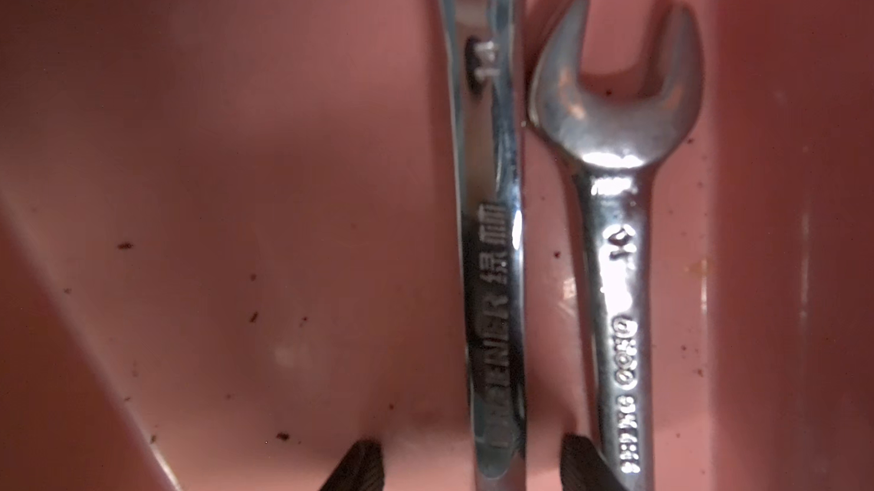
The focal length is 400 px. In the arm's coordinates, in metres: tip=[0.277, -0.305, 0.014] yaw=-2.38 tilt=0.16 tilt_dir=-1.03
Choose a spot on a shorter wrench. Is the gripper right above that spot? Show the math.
Shorter wrench: pixel (620, 250)
Where the gripper would land: (477, 454)
Gap right in the image ≈ 0.028 m
Gap up in the image ≈ 0.049 m
Image right, in the arm's axes = (cos(yaw), sin(yaw)) = (cos(-2.38), sin(-2.38)) = (-0.724, -0.690)
Image up, in the arm's axes = (-sin(yaw), cos(yaw)) = (0.690, -0.724)
Move = gap right × image right + gap up × image up = 0.028 × (-0.724, -0.690) + 0.049 × (0.690, -0.724) = (0.014, -0.055) m
Goal = tip + move = (0.277, -0.305) + (0.014, -0.055) = (0.291, -0.360) m
Distance to move = √(0.014² + (-0.055)²) = 0.057 m
Lined up (within 0.02 m)? 0.057 ≥ 0.02, so no
